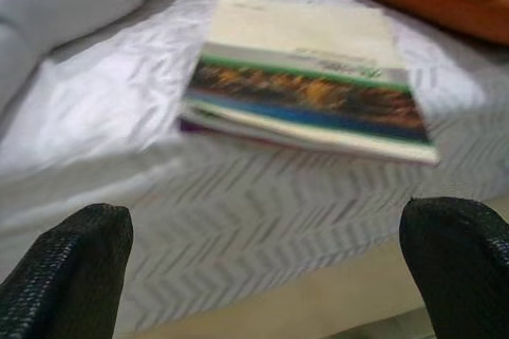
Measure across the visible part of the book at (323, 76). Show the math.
Physical span ≈ 20.1 cm
Opposite edges: (198, 61), (409, 87)
Span in pixels = √((409 − 198)² + (87 − 61)²) = 213 px
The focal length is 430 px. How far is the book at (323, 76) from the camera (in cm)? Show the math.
Distance = focal length × physical span ÷ span in pixels = 430 × 20.1 ÷ 213 = 40.6 cm
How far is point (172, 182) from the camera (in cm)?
34.2
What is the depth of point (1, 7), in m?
0.312
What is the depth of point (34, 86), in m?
0.335
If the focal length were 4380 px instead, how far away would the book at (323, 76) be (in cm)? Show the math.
Distance = focal length × physical span ÷ span in pixels = 4380 × 20.1 ÷ 213 = 413.3 cm
